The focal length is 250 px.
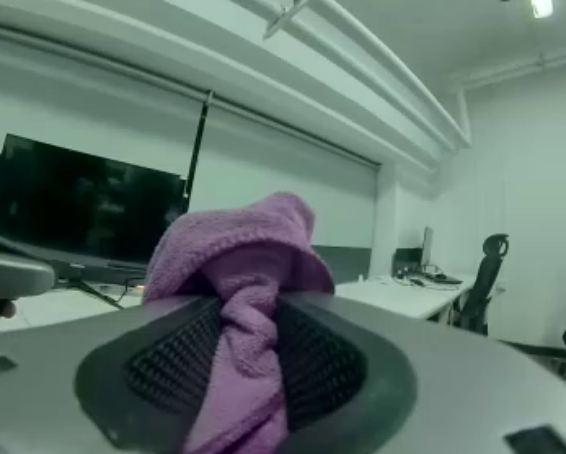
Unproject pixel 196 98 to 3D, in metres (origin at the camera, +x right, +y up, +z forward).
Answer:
(-0.471, 0.685, 1.162)

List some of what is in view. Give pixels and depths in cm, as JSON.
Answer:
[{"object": "cloth", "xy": [232, 244], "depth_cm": 10.0}]

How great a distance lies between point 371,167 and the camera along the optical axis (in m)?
2.212

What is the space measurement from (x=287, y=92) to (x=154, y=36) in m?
0.821

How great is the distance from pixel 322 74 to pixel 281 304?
5.232 ft

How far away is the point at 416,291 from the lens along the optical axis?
1595 mm

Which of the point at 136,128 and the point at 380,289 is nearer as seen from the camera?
the point at 136,128

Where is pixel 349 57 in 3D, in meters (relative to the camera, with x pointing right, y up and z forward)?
(0.392, 0.892, 1.121)

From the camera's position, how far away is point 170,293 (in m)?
0.105

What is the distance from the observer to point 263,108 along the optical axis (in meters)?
1.367

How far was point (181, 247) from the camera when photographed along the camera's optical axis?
0.331 feet

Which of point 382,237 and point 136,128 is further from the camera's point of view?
point 382,237

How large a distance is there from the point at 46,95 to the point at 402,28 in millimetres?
2869

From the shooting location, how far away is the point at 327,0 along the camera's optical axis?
74.5 centimetres

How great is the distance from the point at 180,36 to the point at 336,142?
4.489 feet

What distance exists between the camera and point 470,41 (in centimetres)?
178.5

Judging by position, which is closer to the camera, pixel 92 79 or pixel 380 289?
pixel 92 79

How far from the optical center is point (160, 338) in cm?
6.9
